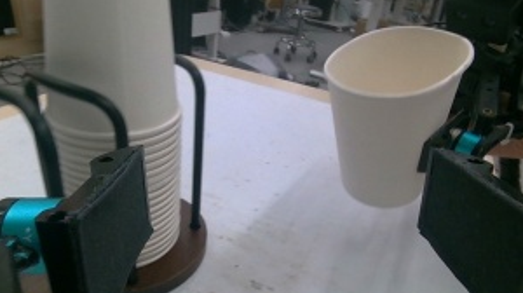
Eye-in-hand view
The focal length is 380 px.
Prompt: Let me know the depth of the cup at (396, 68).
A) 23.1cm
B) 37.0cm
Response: A

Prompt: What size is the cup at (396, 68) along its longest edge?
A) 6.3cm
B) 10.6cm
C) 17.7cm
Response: B

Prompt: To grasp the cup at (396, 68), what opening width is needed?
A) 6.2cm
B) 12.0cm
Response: A

